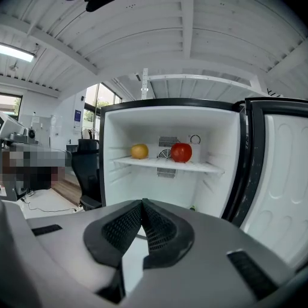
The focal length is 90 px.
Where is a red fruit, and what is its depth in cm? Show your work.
Pixel: (182, 151)
Edges: (171, 152), (192, 152)
Span in pixels = 192 - 171 = 21 px
Physical span: about 7.6 cm
Depth = focal length * physical span / span in pixels = 90 * 7.6 / 21 = 32.6 cm
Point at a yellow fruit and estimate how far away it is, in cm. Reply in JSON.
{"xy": [139, 151], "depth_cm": 33.5}
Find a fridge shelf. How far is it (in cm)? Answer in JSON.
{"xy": [166, 164], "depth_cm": 27.2}
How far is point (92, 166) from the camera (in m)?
1.003
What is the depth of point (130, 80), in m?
4.417
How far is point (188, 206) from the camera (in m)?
0.399
